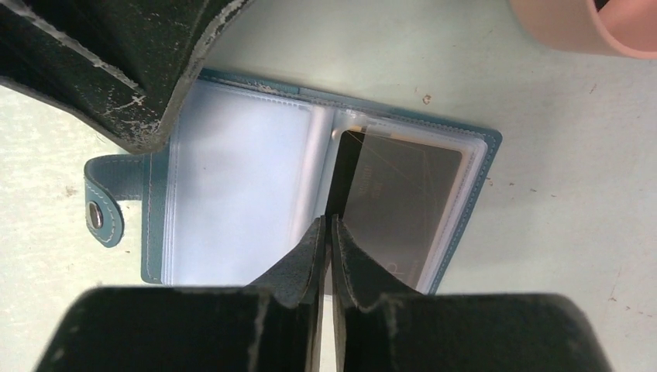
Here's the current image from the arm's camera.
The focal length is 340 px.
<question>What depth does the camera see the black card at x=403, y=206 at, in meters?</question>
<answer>0.167 meters</answer>
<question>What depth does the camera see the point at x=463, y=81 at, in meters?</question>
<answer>0.151 meters</answer>
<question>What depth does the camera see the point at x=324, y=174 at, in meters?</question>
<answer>0.154 meters</answer>
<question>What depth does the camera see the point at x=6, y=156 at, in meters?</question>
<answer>0.133 meters</answer>
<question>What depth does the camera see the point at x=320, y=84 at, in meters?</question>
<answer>0.141 meters</answer>
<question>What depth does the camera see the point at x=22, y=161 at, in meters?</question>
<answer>0.134 meters</answer>
